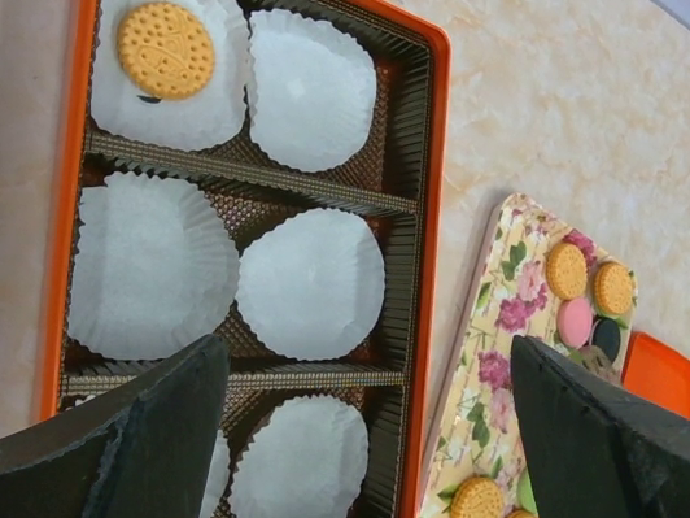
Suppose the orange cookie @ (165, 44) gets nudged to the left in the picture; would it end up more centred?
No.

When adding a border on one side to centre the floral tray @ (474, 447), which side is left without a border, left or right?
Left.

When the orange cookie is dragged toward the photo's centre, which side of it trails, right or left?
Left.

